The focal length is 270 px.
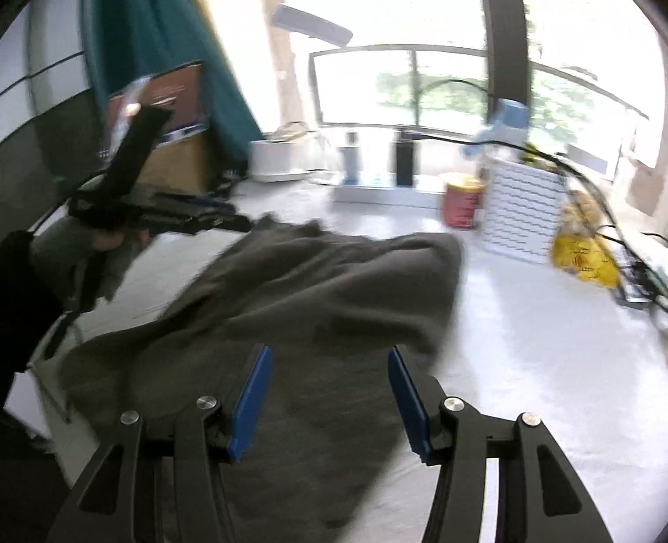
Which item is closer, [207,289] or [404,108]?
[207,289]

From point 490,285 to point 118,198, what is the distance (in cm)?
33.4

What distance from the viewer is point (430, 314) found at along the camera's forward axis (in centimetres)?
20.3

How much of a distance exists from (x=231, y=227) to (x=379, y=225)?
181mm

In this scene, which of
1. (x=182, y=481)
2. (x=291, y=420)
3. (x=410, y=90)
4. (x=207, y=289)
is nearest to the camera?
(x=182, y=481)

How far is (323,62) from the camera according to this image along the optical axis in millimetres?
1503

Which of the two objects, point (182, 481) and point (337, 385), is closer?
point (182, 481)

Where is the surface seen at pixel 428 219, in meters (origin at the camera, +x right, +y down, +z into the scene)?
(0.123, -0.068, 0.336)

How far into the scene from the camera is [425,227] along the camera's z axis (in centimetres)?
32.2

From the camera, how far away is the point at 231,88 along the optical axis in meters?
0.408

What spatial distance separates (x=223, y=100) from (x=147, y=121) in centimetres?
36.6

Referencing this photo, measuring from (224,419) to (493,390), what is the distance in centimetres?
18.3

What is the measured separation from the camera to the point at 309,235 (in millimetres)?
310

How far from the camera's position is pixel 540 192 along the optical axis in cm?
20.5

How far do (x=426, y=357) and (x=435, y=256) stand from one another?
83mm

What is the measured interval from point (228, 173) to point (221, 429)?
567 millimetres

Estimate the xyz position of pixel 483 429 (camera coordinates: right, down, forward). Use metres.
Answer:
(0.042, 0.043, 0.058)

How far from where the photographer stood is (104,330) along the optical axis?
23.1 cm

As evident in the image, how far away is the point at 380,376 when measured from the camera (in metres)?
0.172

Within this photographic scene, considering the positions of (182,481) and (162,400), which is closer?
(182,481)

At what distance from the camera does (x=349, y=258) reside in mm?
262

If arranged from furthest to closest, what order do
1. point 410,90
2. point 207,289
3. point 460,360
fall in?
point 410,90 > point 207,289 > point 460,360

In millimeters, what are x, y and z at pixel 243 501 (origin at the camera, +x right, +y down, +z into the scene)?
(-53, 135, 111)
